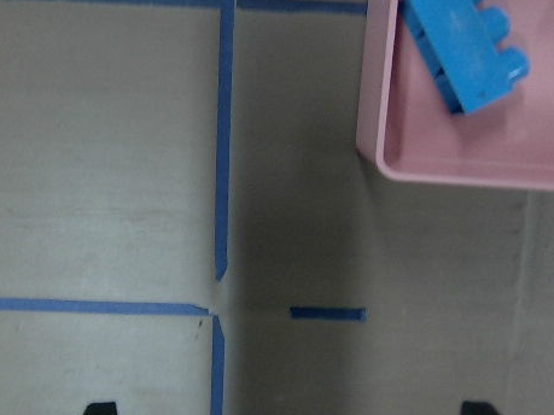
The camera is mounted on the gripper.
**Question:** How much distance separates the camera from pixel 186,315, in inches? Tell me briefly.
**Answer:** Around 17.1 inches.

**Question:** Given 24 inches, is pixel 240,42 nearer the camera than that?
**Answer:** Yes

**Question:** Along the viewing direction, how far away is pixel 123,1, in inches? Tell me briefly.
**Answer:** About 15.5 inches from the camera.

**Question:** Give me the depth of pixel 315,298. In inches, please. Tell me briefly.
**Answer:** Looks like 17.3 inches.

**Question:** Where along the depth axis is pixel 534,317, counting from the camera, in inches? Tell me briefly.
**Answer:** 18.0 inches.

